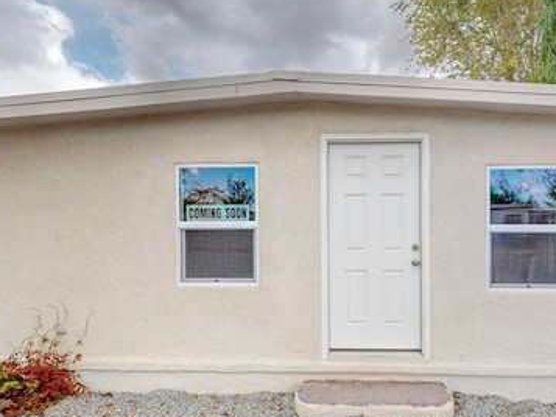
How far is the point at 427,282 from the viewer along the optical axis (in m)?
3.16

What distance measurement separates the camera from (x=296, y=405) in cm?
294

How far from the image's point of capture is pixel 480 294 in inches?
120

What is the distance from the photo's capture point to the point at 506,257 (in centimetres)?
307

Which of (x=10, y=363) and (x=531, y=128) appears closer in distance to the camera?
(x=531, y=128)

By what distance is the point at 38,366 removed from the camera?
12.0 ft

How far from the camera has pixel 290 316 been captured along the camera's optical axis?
11.2ft

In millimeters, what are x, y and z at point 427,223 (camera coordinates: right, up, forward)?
(1360, -137, 3192)

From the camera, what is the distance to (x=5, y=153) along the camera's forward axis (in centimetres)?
405

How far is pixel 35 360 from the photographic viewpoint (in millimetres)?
3710

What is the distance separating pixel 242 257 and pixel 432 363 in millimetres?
1985

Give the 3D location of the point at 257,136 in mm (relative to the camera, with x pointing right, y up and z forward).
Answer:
(-139, 641, 3544)

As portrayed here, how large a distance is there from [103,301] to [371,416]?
265cm

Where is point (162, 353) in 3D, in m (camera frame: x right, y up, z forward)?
(-1.03, -1.37, 3.61)

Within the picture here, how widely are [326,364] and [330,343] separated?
0.68 ft

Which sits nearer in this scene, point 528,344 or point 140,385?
point 528,344

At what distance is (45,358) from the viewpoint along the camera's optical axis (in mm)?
3715

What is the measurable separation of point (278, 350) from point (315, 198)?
1.44 m

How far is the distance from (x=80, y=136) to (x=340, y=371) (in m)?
3.24

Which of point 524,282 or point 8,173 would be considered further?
point 8,173

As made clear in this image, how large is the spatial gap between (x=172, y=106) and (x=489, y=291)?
3.25 metres
